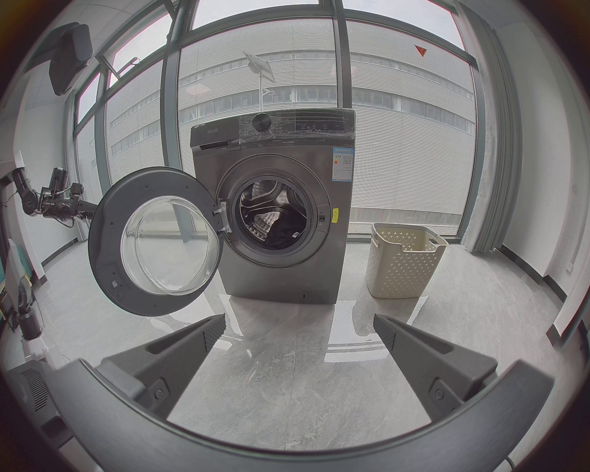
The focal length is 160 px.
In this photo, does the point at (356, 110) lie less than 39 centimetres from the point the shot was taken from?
No.
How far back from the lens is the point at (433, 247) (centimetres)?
70.7 centimetres.
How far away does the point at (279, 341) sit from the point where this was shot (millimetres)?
595 millimetres.
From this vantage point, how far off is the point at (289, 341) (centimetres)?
59.4 centimetres.
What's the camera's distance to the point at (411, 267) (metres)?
0.662 metres.
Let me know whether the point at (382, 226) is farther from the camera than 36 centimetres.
Yes.
